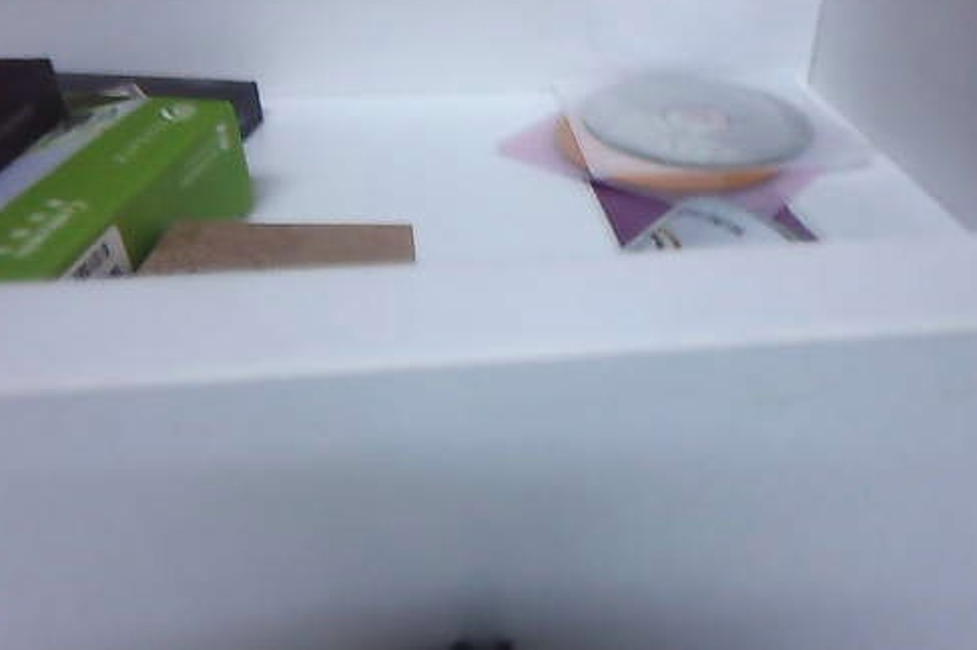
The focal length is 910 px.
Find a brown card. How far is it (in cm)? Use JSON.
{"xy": [275, 247], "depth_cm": 29.0}
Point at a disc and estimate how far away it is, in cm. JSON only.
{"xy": [695, 127], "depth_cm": 47.5}
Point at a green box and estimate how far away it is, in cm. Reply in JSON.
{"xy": [115, 189], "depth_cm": 28.2}
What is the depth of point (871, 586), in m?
0.102
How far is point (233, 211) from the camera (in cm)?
35.8
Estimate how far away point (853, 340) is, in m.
0.082
